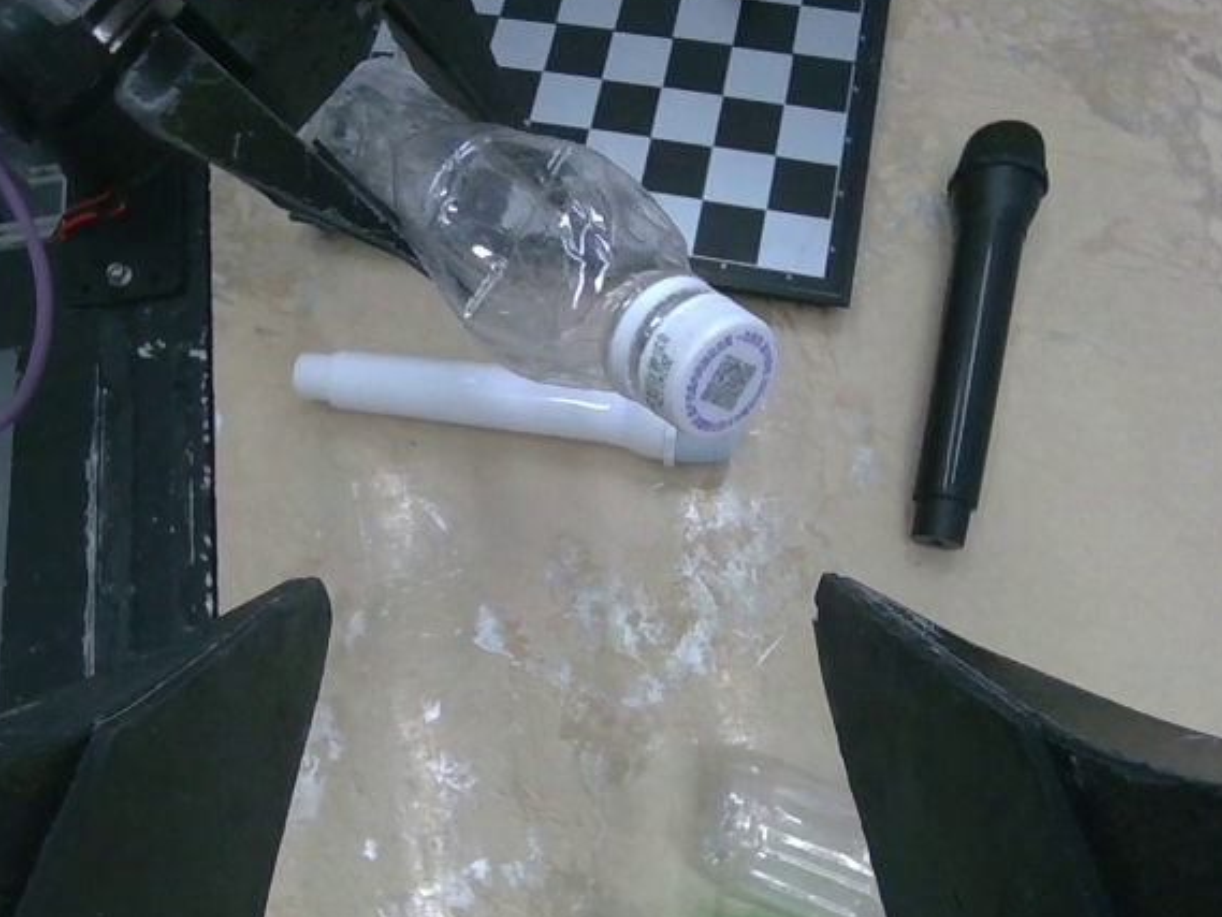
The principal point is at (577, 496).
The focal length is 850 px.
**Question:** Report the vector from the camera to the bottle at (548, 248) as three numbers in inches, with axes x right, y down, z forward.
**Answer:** [-0.3, -2.3, 7.9]

